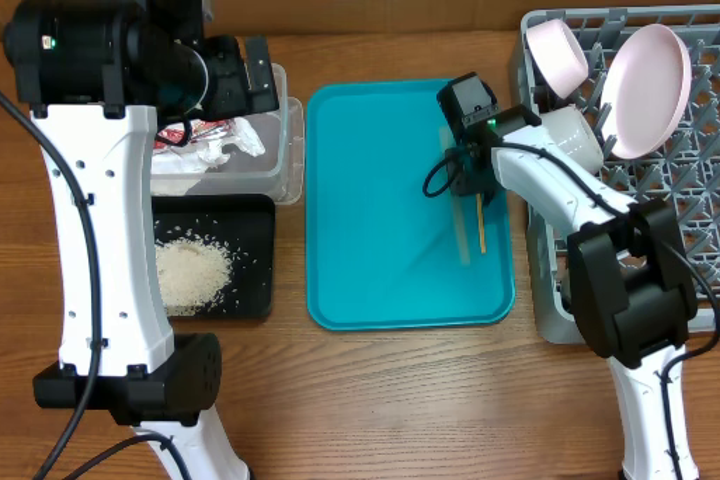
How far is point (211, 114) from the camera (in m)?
0.564
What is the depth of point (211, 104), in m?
0.563
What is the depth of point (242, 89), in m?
0.558
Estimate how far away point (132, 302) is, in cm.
42.0
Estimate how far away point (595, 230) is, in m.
0.546
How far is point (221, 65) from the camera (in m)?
0.558
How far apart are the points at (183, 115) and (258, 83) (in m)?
0.073
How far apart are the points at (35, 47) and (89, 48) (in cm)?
3.2
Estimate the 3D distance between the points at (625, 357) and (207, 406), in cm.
35.8
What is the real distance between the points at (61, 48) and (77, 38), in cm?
1.2
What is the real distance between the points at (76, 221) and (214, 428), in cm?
26.7
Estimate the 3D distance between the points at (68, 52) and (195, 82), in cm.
13.9
